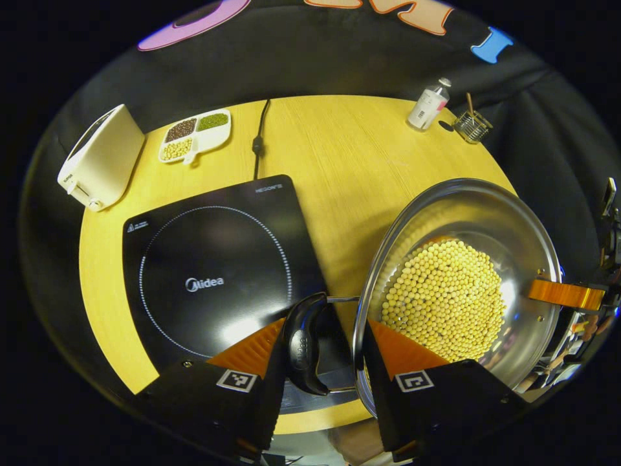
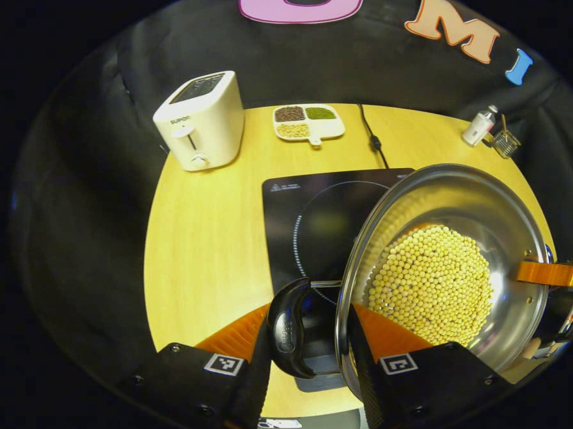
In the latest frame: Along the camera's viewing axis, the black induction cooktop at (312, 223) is 26 cm out.
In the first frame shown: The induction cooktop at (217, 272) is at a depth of 21 cm.
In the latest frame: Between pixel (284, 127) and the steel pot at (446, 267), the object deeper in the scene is pixel (284, 127).
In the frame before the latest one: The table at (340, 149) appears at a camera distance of 35 cm.
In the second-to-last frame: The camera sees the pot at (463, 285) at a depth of 19 cm.
